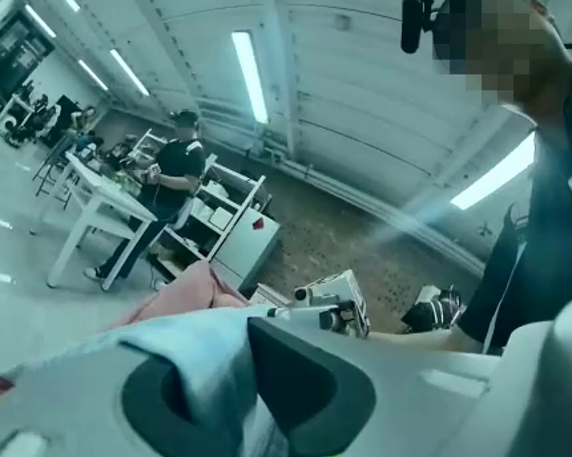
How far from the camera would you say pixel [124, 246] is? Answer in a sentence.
Its depth is about 134 centimetres.
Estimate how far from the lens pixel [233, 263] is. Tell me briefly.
Estimated at 247 centimetres.
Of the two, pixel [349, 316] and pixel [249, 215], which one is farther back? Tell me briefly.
Pixel [249, 215].
